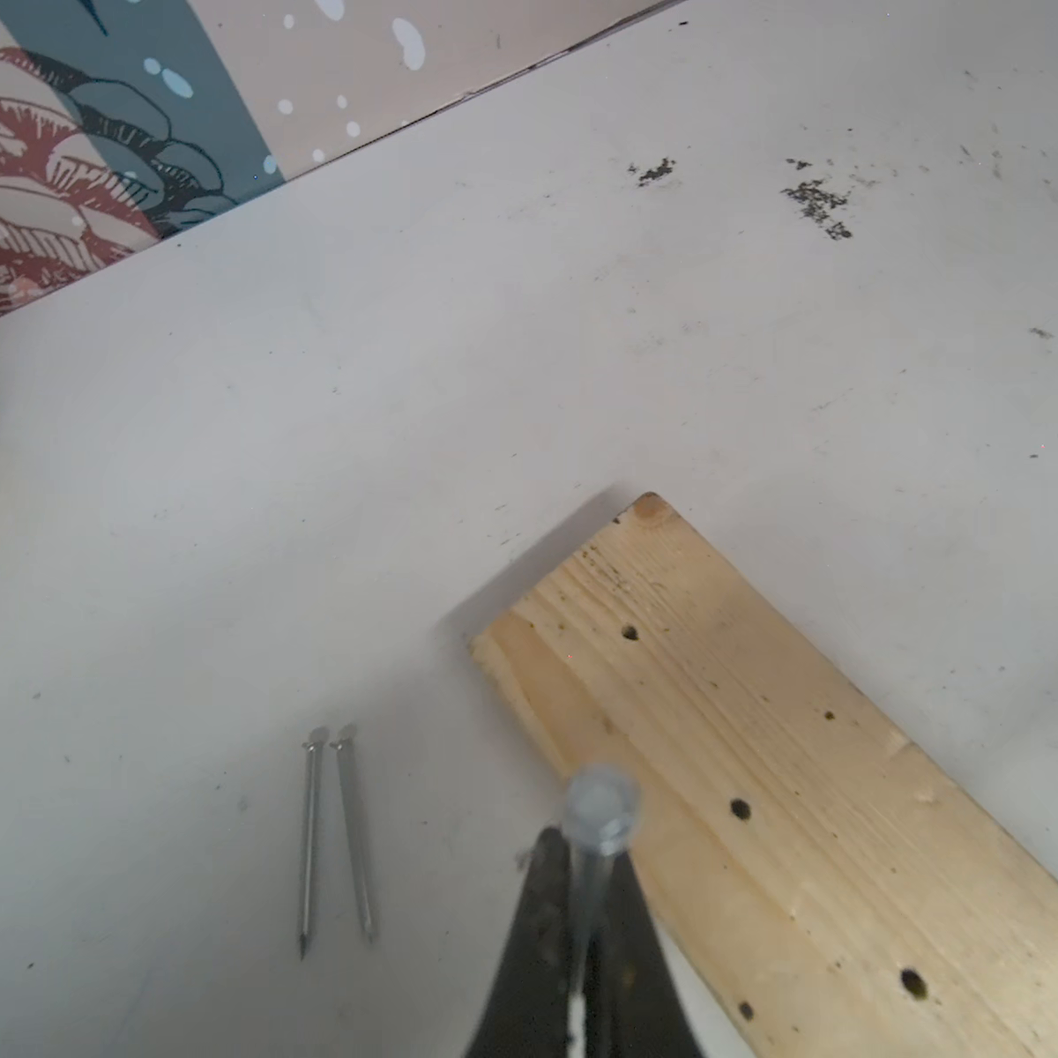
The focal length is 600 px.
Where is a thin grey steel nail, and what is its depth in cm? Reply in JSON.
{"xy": [346, 736], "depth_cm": 21.1}
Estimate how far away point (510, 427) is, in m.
0.269
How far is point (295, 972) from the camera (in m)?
0.180
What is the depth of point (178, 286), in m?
0.336
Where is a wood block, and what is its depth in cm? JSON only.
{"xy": [870, 923], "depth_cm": 14.0}
